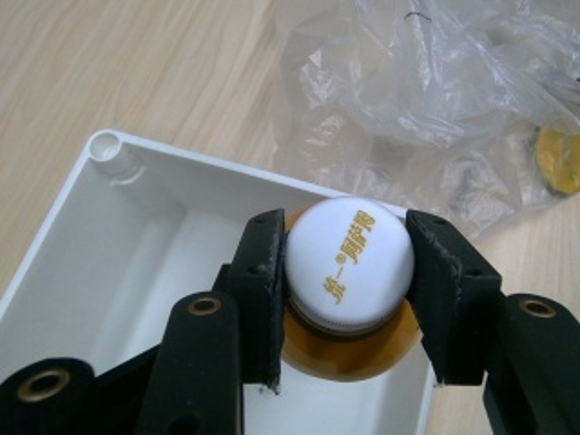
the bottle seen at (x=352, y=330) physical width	1 inch
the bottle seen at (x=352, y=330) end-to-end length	2 inches
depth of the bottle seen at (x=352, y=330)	4 inches
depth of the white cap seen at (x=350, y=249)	4 inches
